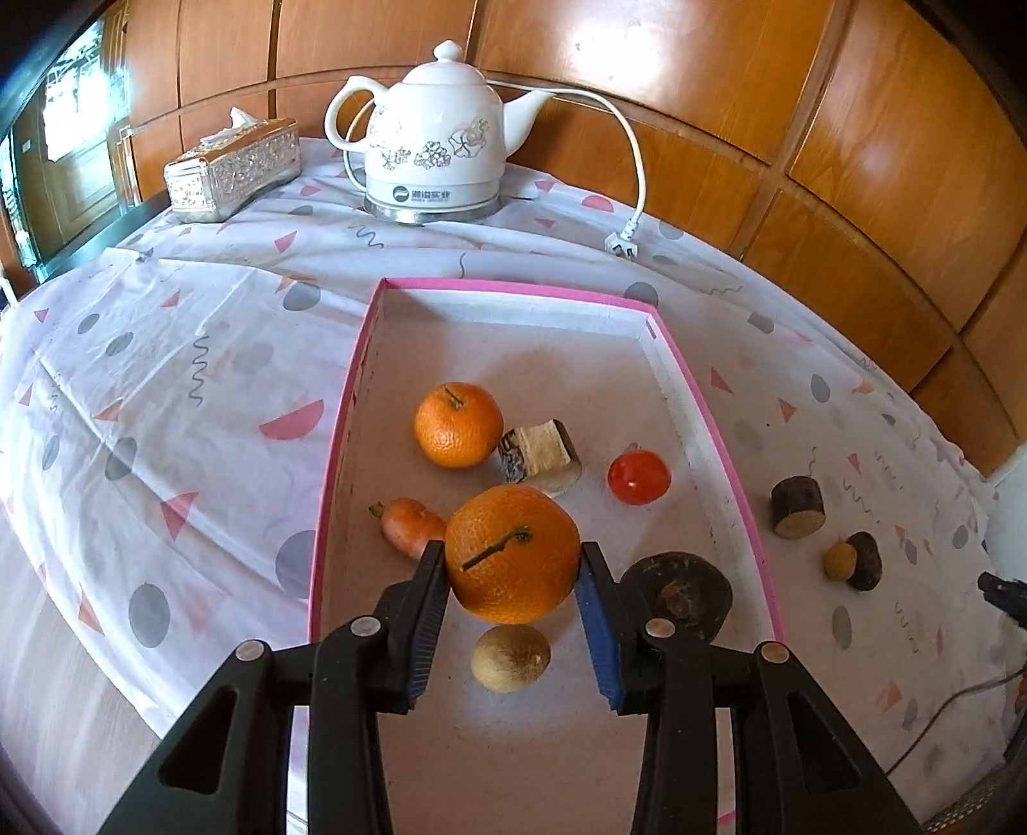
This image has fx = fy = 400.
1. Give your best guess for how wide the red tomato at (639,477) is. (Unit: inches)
1.1in.
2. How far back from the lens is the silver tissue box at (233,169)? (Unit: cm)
29.5cm.
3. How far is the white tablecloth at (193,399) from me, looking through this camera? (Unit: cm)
18.4cm.
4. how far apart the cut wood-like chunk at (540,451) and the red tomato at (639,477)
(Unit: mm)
50mm.
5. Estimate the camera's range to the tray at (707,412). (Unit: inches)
8.0in.
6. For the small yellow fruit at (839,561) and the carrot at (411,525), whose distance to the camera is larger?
The small yellow fruit.
